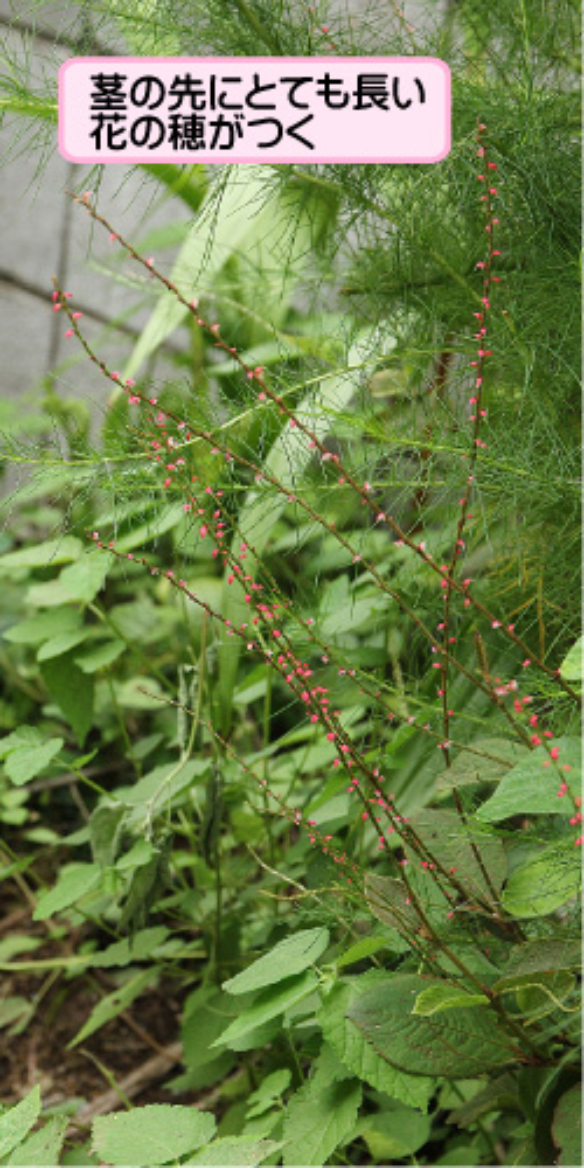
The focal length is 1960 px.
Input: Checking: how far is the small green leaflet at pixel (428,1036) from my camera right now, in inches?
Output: 42.3 in
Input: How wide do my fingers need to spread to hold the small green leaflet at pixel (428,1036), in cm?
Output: 5.2 cm
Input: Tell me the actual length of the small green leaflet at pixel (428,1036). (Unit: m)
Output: 0.094 m
